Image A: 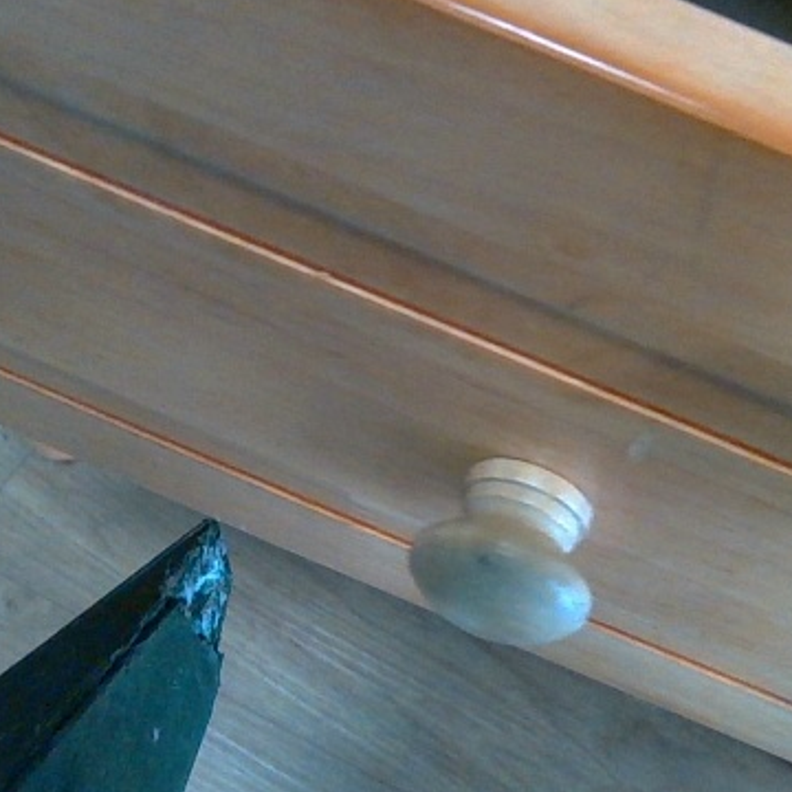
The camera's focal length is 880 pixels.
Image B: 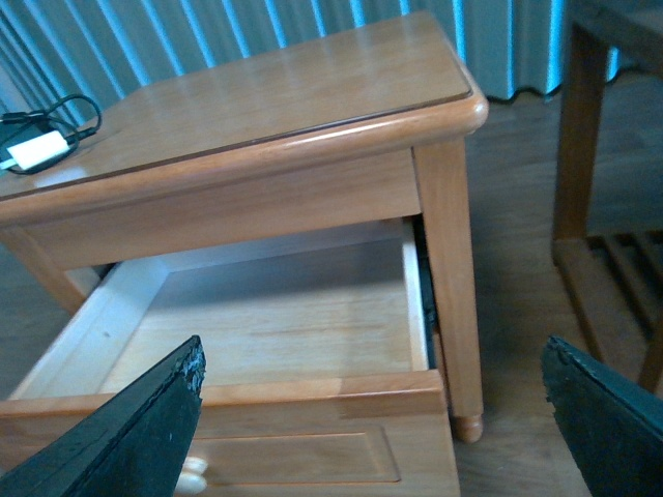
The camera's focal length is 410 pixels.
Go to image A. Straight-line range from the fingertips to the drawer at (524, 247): 4 cm.
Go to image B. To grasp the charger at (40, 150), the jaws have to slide left.
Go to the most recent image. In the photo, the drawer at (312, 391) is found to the left of the gripper.
